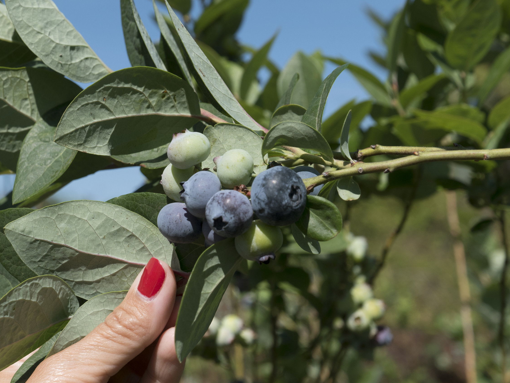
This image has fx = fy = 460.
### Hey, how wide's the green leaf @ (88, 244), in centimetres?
Something like 3.4 cm.

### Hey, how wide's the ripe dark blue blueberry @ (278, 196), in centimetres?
I'd put it at 1.8 cm.

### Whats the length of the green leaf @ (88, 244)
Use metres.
Probably 0.059 m.

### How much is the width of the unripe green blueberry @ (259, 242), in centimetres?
I'd put it at 1.5 cm.

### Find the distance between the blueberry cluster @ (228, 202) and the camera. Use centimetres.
Roughly 13.7 cm from the viewpoint.

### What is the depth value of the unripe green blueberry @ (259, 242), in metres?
0.143 m from the camera.

